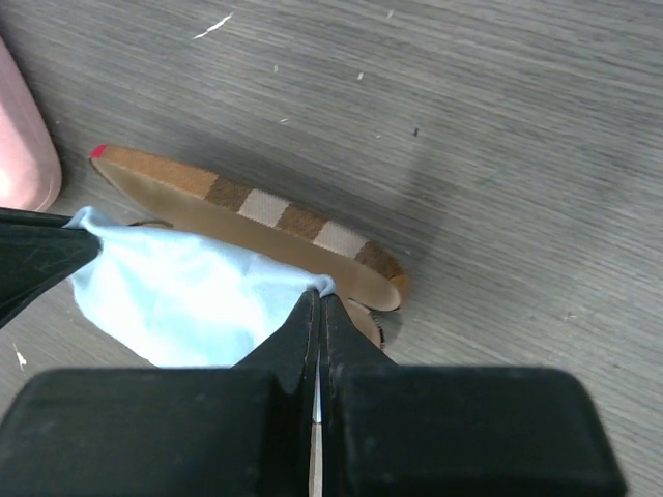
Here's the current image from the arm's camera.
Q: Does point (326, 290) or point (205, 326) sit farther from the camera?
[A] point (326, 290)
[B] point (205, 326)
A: B
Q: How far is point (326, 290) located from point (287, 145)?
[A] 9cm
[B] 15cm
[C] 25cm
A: A
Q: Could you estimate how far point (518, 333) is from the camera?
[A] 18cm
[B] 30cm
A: A
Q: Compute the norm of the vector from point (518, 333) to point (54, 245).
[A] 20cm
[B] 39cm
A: A
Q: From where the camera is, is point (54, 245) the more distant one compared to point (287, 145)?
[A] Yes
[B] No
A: B
